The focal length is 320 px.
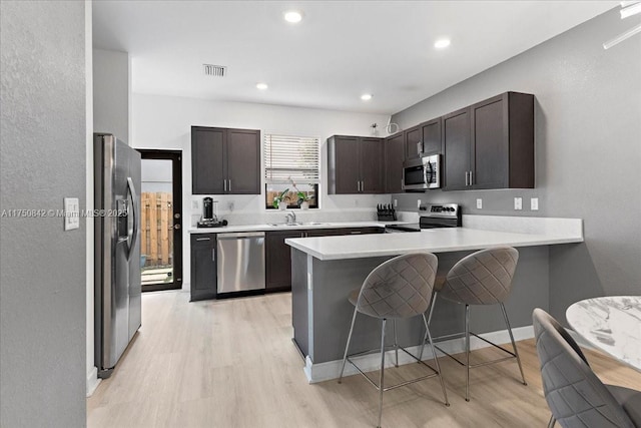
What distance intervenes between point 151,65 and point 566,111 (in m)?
4.22

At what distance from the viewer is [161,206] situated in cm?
474

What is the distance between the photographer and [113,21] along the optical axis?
2.73 metres

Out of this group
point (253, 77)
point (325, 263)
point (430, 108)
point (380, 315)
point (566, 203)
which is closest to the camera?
point (380, 315)

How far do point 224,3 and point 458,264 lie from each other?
8.48 feet

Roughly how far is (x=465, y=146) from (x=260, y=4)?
8.27 ft

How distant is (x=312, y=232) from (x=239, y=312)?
58.6 inches

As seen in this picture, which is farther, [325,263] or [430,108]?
[430,108]

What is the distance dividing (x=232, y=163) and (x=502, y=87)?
3515 mm

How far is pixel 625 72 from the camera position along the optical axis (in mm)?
2529

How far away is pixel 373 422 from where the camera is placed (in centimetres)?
186

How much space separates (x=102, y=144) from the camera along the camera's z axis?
2.37m

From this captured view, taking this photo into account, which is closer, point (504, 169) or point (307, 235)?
point (504, 169)

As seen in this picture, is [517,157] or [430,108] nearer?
[517,157]

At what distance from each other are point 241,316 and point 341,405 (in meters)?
1.95

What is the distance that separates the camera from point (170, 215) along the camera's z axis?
4781 mm

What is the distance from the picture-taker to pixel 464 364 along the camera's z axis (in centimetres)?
247

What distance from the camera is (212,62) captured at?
355 centimetres

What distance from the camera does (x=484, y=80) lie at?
12.6 ft

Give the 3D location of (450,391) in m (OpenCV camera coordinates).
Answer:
(0.87, 1.18, 2.17)

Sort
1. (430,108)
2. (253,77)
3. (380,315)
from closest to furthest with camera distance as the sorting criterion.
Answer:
(380,315) < (253,77) < (430,108)

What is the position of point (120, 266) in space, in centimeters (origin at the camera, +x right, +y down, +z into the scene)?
(-157, 41, 255)

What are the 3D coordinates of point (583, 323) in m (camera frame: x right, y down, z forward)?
(0.91, 0.38, 1.12)
